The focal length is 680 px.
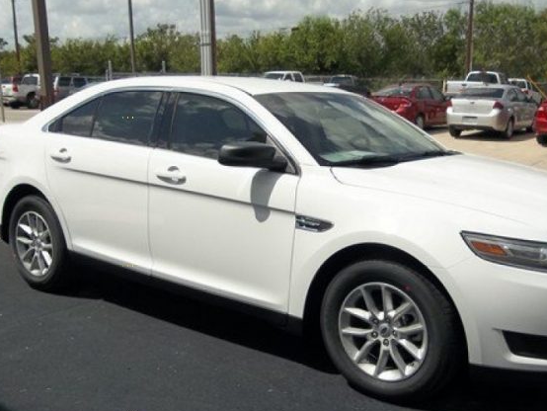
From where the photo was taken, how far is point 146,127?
4.52 m

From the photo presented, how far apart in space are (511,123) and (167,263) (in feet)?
55.5

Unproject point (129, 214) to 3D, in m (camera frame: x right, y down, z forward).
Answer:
(-0.93, 0.06, 4.48)

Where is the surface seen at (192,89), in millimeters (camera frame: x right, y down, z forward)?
(-520, -745, 4413)

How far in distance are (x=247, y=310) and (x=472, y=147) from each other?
47.7 feet

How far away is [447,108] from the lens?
20247mm

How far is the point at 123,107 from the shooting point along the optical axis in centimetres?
474

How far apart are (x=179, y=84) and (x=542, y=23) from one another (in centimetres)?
6061

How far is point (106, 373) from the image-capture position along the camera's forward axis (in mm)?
3880

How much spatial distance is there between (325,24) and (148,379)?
5392 centimetres

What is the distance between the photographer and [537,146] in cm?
1711

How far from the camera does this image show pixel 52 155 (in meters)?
4.97

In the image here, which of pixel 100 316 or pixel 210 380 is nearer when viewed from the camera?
pixel 210 380

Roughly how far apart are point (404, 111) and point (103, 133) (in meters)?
16.3

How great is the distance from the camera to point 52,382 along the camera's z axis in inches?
148

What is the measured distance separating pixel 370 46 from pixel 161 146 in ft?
175

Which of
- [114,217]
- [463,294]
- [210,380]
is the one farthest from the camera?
[114,217]

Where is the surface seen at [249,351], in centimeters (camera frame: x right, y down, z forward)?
(-15, 90, 420)

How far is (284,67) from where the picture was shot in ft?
177

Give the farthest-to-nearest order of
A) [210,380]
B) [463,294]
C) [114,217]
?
[114,217] > [210,380] > [463,294]

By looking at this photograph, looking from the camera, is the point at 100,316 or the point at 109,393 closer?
the point at 109,393

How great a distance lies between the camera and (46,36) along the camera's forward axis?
12324 mm
